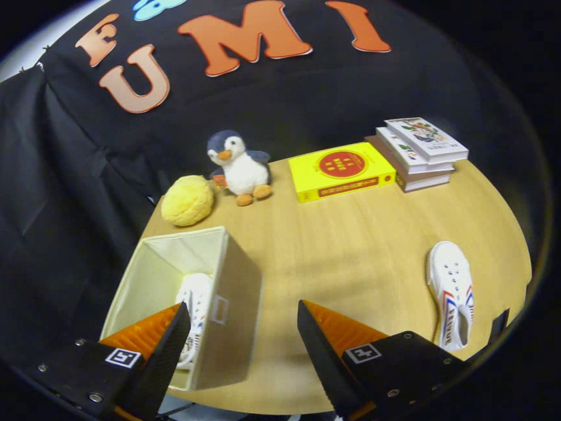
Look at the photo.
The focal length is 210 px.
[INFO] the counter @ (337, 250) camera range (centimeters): 41
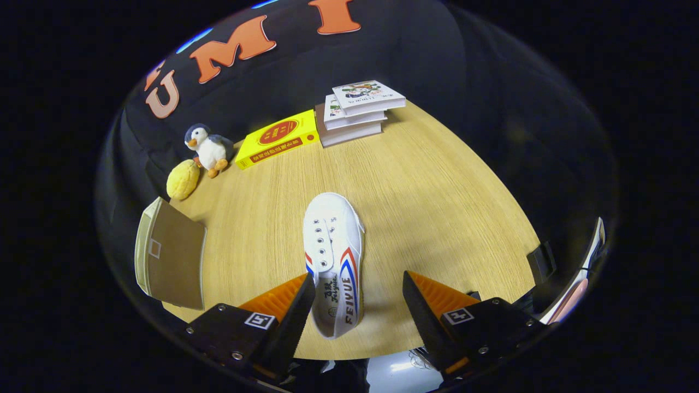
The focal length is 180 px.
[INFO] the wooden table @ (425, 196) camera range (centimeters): 29
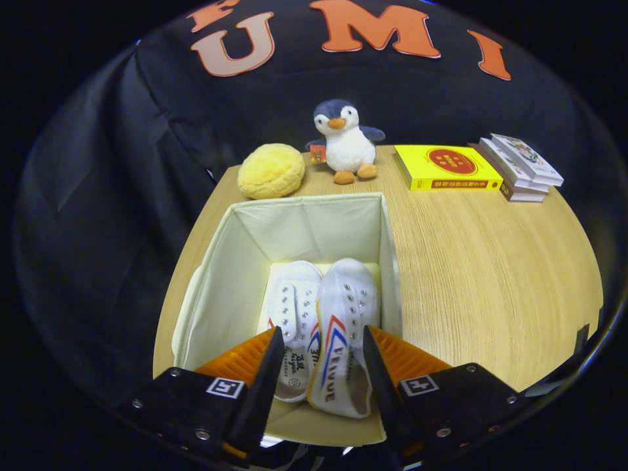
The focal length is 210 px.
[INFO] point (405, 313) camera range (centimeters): 28
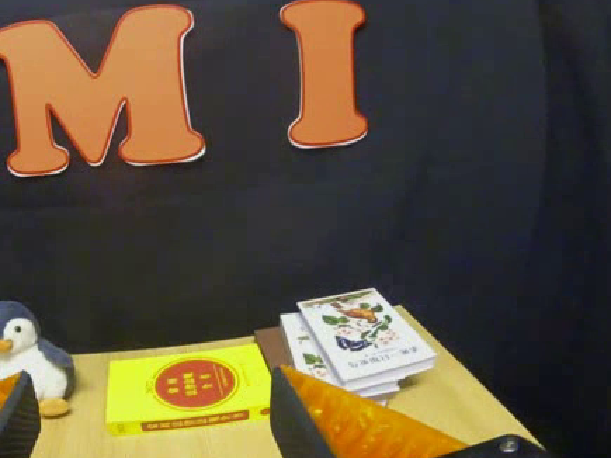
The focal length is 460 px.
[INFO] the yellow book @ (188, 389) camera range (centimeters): 64
